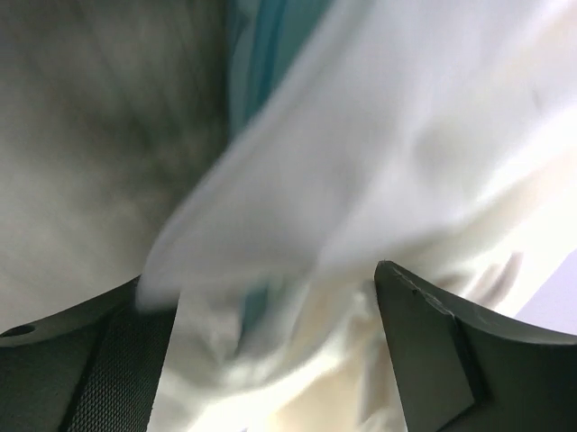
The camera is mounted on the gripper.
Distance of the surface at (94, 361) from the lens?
0.075 metres
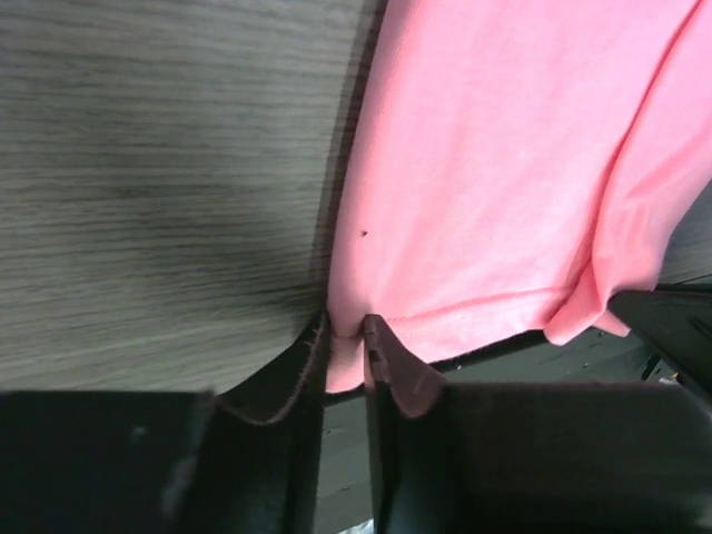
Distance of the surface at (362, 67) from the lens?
0.110 metres
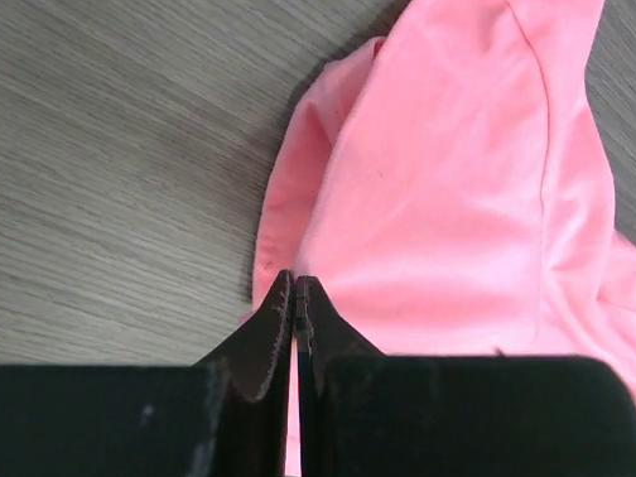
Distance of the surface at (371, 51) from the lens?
0.194 metres
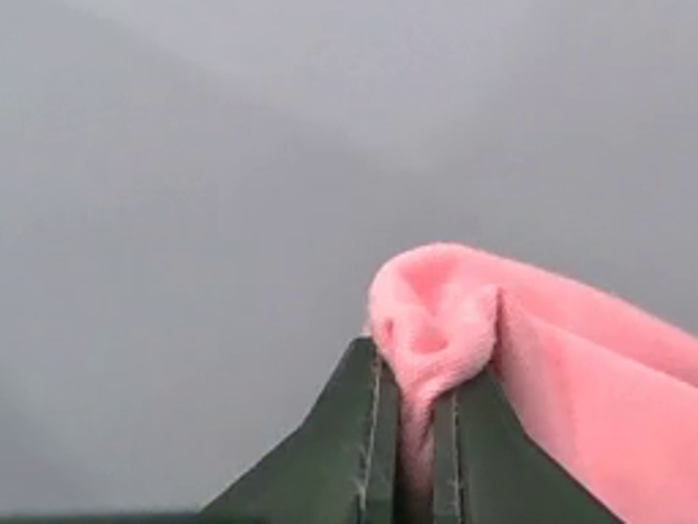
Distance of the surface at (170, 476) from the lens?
1.069 metres
